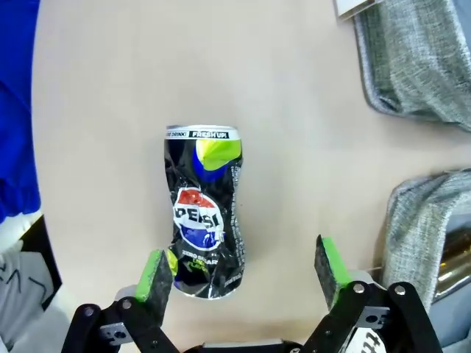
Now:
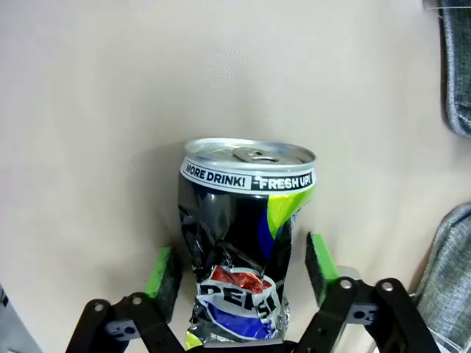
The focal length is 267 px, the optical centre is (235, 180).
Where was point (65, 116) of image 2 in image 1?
[109, 122]
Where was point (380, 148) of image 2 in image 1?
[306, 130]
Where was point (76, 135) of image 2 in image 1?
[115, 132]
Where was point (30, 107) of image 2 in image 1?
[88, 117]
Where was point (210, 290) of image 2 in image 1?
[180, 211]
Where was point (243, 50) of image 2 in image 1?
[204, 78]
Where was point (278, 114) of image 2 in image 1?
[228, 113]
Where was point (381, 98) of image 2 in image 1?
[301, 95]
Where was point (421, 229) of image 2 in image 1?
[368, 198]
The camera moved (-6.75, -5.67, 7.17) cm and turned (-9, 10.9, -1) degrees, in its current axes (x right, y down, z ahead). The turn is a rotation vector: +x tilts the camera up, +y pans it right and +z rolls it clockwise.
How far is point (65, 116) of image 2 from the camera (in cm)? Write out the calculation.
In image 1: (109, 122)
Lens distortion: too large to triangulate
Estimated depth ≈ 11.9 cm
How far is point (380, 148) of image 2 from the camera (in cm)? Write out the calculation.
In image 1: (306, 130)
Lens distortion: too large to triangulate
Estimated depth ≈ 14.4 cm
